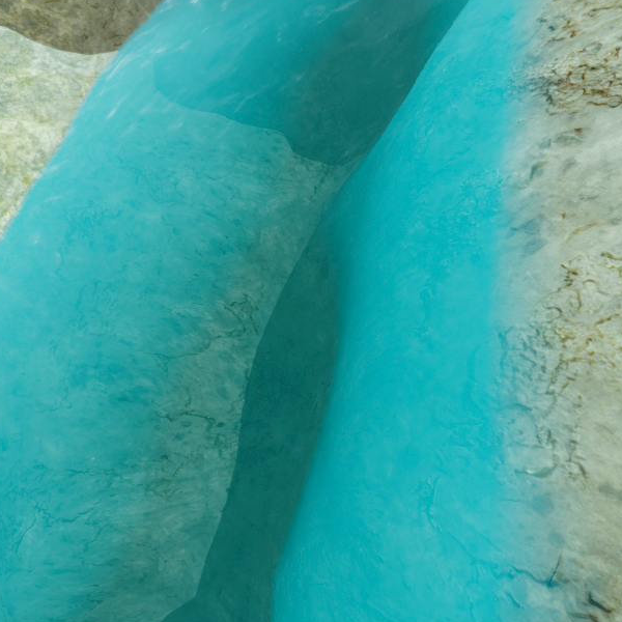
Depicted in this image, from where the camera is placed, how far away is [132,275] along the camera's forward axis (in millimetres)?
10475

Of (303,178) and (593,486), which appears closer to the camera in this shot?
(593,486)

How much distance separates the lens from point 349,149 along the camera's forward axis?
1290 cm

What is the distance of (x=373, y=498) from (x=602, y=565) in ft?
8.33

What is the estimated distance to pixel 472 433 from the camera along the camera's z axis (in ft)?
12.8

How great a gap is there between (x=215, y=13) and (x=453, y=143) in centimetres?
1222

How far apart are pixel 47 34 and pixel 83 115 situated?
3.28 meters

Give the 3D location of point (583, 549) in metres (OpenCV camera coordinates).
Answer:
(2.47, 2.17, 2.91)

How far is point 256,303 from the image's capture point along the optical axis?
39.3ft

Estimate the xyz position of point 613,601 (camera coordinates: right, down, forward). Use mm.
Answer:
(2545, 2451, 2687)

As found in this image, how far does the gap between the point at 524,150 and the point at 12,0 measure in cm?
1658

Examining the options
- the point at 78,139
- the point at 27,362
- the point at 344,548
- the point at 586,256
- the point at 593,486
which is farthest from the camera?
the point at 78,139

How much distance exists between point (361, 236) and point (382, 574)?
6.60 m

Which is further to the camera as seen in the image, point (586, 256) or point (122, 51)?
point (122, 51)

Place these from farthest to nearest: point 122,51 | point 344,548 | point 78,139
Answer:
point 122,51, point 78,139, point 344,548

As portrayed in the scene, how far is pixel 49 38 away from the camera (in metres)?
11.6

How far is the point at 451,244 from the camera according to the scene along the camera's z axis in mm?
5023

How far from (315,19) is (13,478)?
19333 millimetres

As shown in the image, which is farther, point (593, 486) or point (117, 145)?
point (117, 145)

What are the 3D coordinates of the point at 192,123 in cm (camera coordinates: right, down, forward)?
(-421, -664, 1205)

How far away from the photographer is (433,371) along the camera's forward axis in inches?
180

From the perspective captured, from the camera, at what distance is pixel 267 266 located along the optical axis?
12.0 meters

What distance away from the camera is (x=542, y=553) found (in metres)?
3.09
